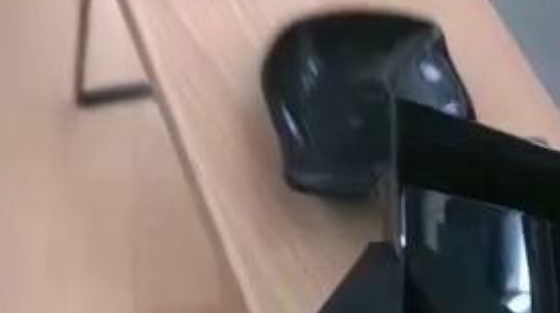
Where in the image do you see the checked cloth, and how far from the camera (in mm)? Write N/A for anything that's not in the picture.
N/A
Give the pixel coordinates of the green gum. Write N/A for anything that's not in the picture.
N/A
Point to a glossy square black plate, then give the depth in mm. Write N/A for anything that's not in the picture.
(508, 248), 131 millimetres
